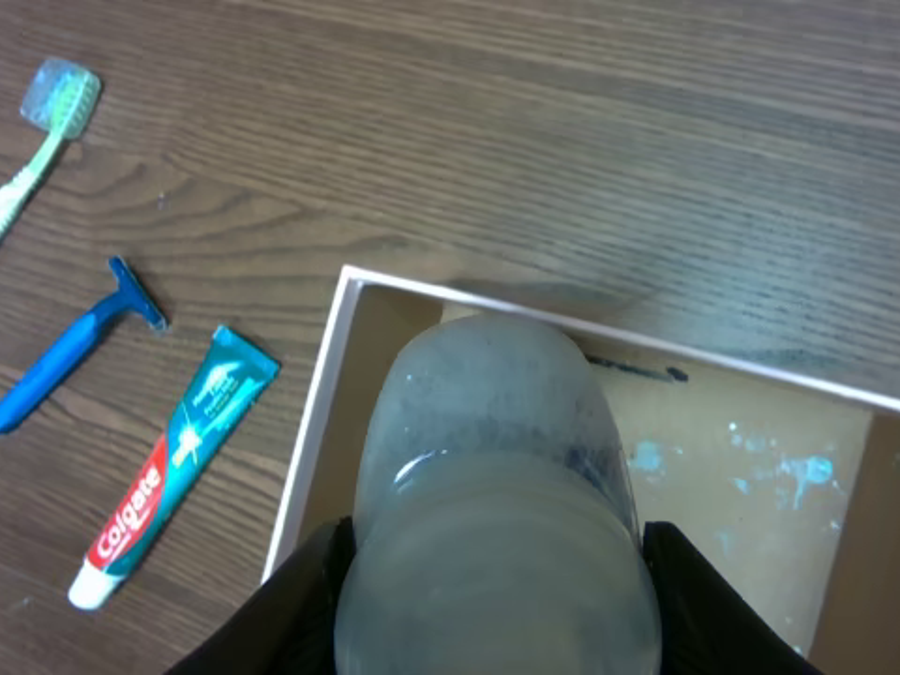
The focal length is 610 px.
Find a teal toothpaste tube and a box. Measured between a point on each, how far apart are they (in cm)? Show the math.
Teal toothpaste tube: pixel (237, 372), depth: about 28.4 cm
Box: pixel (863, 503), depth: about 23.7 cm
Difference across the image: about 27.0 cm
Depth difference = 28.4 - 23.7 = 4.7 cm
Distance = sqrt(difference across the image^2 + depth difference^2) = sqrt(27.0^2 + 4.7^2) = 27.4 cm
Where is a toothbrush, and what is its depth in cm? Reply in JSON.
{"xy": [62, 92], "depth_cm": 30.3}
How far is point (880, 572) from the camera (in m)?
0.235
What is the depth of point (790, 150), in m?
0.248
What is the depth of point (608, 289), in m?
0.260
